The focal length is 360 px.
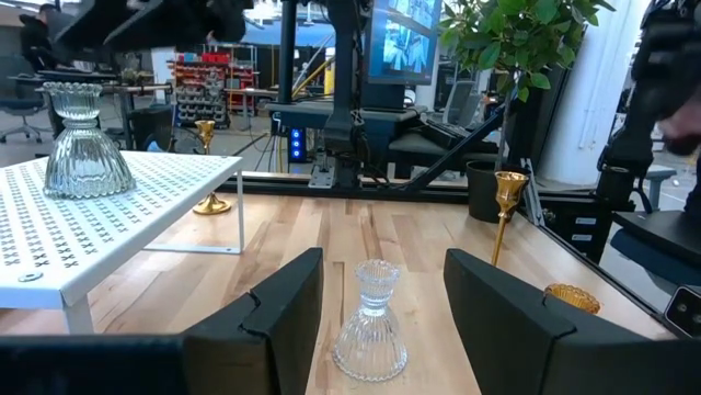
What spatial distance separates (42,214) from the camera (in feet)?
0.884

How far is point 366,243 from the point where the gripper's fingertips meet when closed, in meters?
0.480

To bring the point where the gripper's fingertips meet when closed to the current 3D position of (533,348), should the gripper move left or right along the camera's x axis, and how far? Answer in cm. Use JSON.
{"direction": "right", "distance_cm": 2.2}

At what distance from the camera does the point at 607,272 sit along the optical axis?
542 mm

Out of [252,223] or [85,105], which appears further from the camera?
[252,223]

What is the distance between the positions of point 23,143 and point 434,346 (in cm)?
514.9

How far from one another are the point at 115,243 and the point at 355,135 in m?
0.538

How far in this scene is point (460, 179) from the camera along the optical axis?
2.932 ft

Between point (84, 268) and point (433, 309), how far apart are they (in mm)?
352

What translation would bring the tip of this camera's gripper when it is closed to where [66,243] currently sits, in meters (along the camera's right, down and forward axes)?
(-0.197, 0.008, 0.119)

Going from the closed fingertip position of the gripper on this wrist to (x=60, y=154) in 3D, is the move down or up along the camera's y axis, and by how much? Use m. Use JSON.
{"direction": "up", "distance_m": 0.058}

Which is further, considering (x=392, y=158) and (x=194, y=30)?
(x=392, y=158)

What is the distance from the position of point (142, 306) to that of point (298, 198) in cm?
41.6

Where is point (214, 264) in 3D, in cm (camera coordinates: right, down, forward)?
(-19.4, 8.9, 49.2)

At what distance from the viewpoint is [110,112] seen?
3.758 meters

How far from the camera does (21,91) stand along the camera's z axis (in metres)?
3.648

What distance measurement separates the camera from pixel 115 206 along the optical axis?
0.292m

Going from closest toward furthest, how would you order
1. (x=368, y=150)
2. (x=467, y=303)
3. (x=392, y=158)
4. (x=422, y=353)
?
1. (x=467, y=303)
2. (x=422, y=353)
3. (x=368, y=150)
4. (x=392, y=158)

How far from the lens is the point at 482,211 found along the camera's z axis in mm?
731

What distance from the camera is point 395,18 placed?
1.196 metres

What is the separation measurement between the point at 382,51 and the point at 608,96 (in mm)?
2639

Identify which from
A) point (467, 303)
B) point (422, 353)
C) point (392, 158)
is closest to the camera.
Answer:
point (467, 303)

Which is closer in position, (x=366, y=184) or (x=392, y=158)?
(x=366, y=184)

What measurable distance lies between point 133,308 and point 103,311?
0.030 m

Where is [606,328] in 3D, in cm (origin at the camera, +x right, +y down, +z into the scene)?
(4.4, 2.2, 6.0)

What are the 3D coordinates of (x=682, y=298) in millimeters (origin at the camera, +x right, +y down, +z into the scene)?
(376, 112, 401)

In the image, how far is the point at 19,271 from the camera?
0.639 ft
